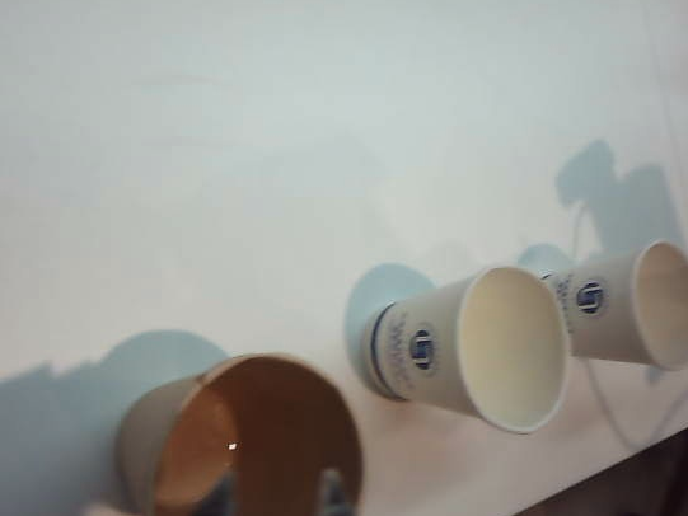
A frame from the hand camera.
With the gripper as reference, the white cup at pixel (x=474, y=345) sits to the right.
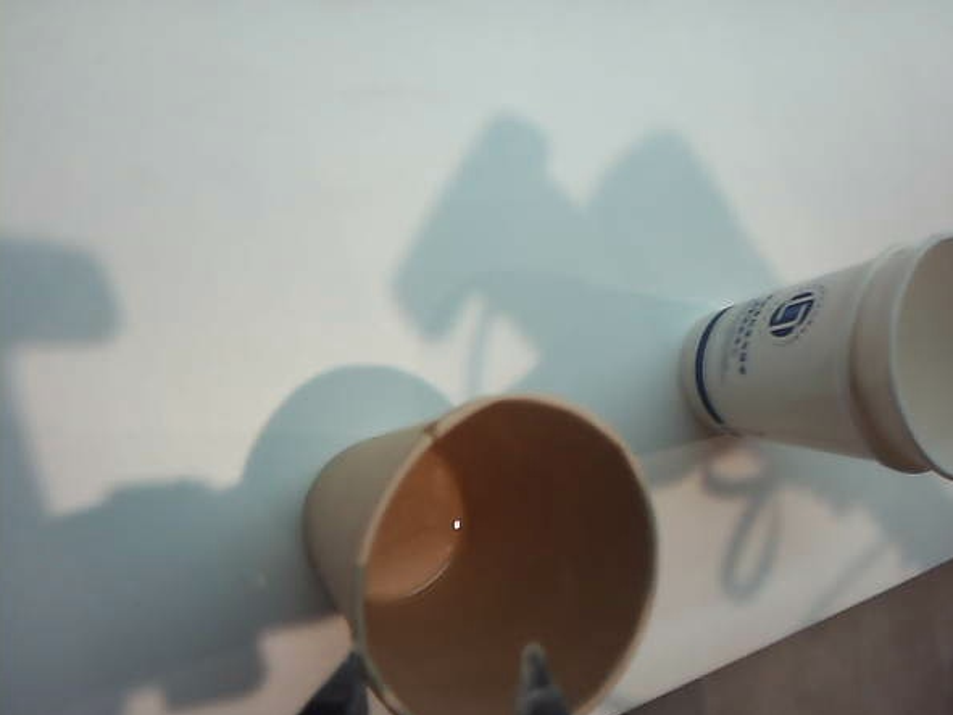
With the gripper as reference, the white cup at pixel (x=882, y=359) sits to the right.
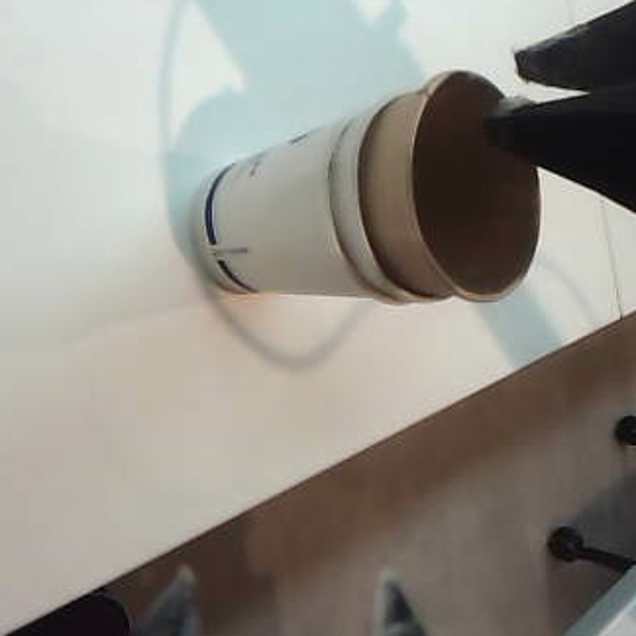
With the gripper as reference, the plain brown kraft paper cup at pixel (x=450, y=203) sits to the right.
